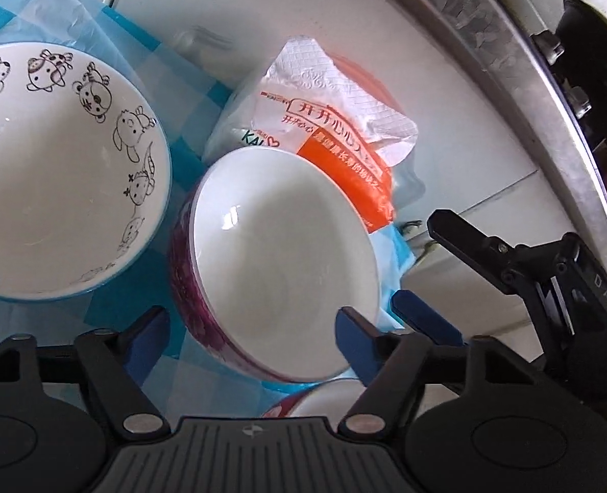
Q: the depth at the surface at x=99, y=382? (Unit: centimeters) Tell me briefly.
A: 6.9 cm from the camera.
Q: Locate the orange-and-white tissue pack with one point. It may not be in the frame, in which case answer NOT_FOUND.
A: x=329, y=128
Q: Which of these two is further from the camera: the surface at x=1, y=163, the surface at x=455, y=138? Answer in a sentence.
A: The surface at x=455, y=138 is the more distant one.
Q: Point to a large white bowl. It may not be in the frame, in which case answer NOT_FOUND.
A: x=27, y=169
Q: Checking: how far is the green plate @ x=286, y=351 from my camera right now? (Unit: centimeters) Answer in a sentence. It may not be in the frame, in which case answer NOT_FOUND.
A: NOT_FOUND
